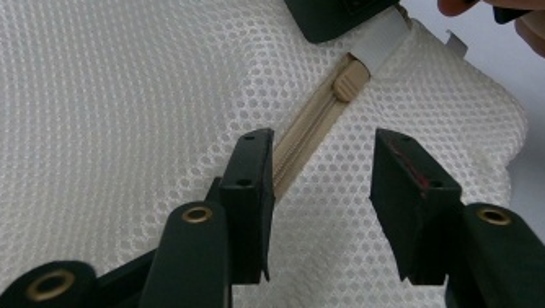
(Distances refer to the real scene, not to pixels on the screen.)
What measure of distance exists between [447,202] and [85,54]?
15.6cm

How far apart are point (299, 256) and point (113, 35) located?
12.2 centimetres

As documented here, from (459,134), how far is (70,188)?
16.1 centimetres

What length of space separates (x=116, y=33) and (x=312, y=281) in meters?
0.130

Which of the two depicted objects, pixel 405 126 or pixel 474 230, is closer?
pixel 474 230

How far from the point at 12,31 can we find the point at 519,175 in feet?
0.859

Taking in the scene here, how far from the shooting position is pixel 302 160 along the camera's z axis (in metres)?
0.130

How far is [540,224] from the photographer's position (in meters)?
0.174

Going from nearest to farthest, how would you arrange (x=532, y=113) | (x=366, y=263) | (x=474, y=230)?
(x=474, y=230)
(x=366, y=263)
(x=532, y=113)

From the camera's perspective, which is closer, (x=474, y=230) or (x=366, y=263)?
(x=474, y=230)

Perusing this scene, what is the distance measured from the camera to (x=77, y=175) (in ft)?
0.488

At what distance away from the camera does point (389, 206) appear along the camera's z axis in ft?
0.288

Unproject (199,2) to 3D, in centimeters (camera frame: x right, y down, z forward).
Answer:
(-2.9, -6.2, 14.2)

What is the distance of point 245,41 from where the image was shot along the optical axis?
136mm

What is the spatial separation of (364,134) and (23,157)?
141 mm

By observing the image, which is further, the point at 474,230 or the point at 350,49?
the point at 350,49

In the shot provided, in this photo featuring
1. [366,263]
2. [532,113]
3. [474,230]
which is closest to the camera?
[474,230]

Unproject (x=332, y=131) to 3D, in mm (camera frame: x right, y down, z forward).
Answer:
(23, -9, 135)

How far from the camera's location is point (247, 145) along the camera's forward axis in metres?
0.091

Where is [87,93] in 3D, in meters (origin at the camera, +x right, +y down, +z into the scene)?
(-0.080, -0.026, 0.156)

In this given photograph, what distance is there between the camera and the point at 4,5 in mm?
155

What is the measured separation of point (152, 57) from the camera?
5.94 inches

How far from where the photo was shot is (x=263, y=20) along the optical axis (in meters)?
0.137
